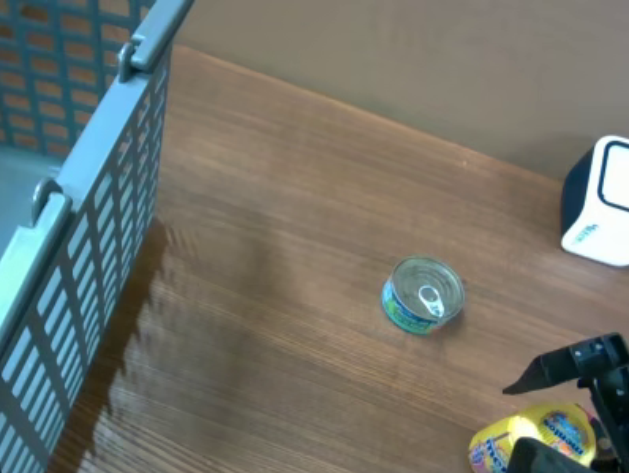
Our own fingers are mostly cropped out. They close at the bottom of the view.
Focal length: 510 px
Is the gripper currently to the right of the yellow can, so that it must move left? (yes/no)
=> no
